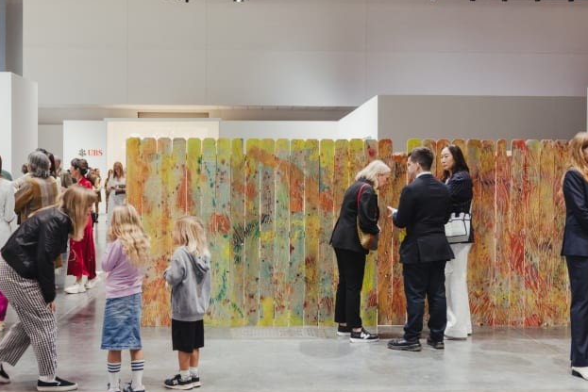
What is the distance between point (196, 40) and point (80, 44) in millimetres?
3064

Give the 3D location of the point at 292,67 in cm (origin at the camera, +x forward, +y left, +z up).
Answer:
(1832, 5, 342)

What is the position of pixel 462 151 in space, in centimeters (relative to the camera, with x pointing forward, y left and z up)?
(590, -144, 38)

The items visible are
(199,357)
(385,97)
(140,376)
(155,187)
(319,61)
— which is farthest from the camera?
(319,61)

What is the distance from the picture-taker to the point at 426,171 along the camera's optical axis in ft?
17.3

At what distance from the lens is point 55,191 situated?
20.5ft

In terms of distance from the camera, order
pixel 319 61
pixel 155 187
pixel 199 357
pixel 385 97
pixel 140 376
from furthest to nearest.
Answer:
pixel 319 61
pixel 385 97
pixel 155 187
pixel 199 357
pixel 140 376

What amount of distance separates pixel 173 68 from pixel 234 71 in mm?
1613

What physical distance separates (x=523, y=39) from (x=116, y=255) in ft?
55.3

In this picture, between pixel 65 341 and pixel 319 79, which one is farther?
pixel 319 79

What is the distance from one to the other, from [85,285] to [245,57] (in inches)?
442

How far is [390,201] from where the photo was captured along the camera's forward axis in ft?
19.8

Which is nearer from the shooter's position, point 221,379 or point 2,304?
point 221,379

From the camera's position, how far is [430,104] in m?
13.7

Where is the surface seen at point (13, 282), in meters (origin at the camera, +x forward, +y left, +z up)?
(4.17, 1.68, -0.52)

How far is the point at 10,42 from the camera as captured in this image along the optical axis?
32.5ft

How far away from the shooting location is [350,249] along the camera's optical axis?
537cm

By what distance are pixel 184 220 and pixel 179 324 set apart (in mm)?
629

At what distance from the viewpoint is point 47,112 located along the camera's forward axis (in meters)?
19.9

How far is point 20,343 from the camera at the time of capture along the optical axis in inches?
172

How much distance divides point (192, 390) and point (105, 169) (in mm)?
16498

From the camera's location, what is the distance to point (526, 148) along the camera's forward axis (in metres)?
6.09

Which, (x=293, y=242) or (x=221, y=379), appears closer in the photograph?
(x=221, y=379)
